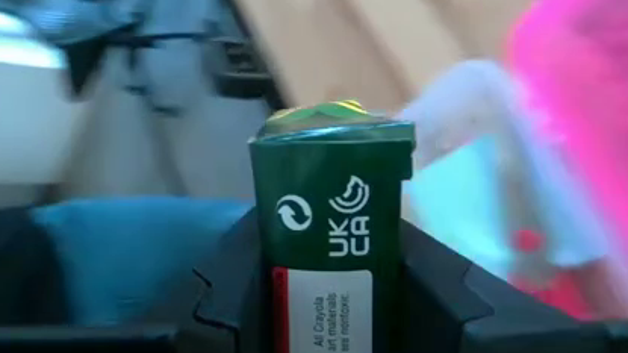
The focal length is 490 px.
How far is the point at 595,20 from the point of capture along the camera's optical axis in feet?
0.781

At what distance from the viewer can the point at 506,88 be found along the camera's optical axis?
9.59 inches

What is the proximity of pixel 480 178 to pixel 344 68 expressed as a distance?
13.5 centimetres

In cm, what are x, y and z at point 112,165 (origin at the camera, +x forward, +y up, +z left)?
(284.6, 6.2, 120.5)

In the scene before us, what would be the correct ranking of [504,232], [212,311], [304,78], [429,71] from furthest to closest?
[304,78]
[429,71]
[504,232]
[212,311]

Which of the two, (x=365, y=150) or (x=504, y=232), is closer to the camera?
(x=365, y=150)

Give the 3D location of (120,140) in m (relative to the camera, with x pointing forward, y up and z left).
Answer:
(2.776, 0.211, 1.133)

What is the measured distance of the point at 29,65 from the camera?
9.046ft

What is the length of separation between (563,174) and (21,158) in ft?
12.458

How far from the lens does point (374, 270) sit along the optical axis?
0.078m

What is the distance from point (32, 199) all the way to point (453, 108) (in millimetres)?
4132

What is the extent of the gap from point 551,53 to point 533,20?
21 millimetres

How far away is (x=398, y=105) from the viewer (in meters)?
0.322

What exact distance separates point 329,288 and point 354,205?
0.044ft

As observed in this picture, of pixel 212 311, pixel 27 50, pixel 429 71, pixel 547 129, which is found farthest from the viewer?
pixel 27 50

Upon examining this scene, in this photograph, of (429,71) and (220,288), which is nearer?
(220,288)

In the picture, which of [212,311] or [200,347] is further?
[212,311]

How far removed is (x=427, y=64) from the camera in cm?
30.7

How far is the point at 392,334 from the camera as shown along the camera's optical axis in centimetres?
8.4

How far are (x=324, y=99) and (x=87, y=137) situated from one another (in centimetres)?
323.9

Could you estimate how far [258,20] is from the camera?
435mm

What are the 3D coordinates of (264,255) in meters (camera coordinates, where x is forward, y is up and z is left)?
(0.081, -0.013, 0.008)

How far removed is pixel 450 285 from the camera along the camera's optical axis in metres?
0.072
